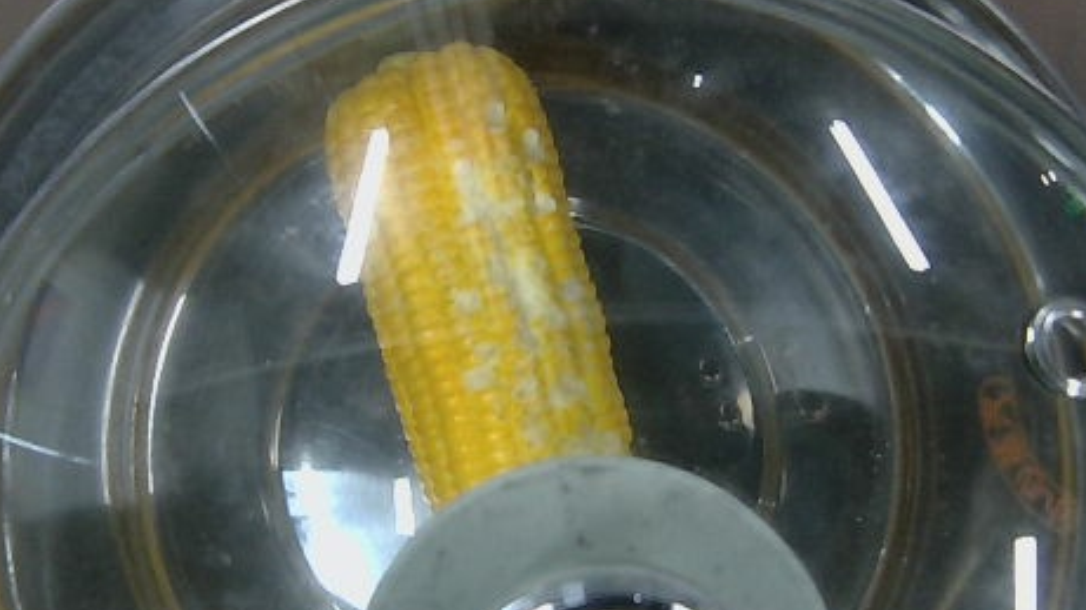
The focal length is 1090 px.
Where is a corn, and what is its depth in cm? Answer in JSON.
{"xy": [460, 243], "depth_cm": 22.2}
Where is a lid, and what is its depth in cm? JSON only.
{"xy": [1054, 366], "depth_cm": 20.1}
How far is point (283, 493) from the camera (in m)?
0.236
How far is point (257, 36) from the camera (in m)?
0.196
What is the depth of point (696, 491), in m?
0.156
